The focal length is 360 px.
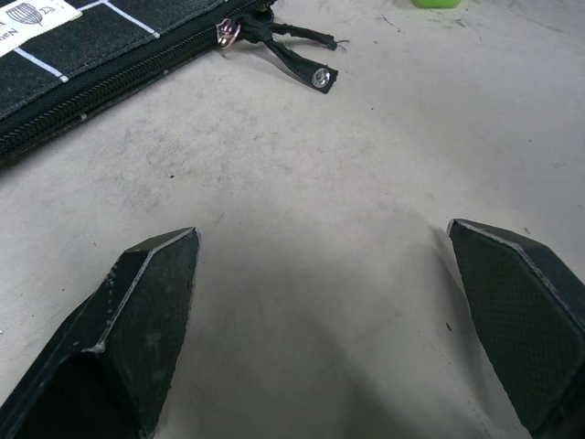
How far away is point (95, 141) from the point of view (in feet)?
0.421

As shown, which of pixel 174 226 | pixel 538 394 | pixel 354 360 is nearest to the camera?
pixel 538 394

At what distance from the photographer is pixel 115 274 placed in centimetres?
6.7

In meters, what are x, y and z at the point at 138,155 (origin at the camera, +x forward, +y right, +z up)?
(0.126, -0.053, 0.023)

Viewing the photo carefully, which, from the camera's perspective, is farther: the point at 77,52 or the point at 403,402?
the point at 77,52

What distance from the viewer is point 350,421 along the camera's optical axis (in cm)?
8.1

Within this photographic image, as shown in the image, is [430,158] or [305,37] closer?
[430,158]

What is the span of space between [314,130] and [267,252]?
0.055 metres

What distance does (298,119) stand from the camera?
139 mm

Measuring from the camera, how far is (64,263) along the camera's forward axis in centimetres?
10.1

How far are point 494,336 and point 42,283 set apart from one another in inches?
4.44

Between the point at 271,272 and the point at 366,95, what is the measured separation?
0.291 ft

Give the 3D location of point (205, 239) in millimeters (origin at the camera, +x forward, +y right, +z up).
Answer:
(109, -25, -5)

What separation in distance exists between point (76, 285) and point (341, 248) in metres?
0.074

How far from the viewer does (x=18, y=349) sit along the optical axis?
0.086 m

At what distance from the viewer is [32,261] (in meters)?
0.101

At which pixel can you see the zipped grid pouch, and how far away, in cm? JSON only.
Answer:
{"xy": [82, 55], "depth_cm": 13.1}

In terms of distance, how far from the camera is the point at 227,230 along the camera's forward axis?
4.35 inches
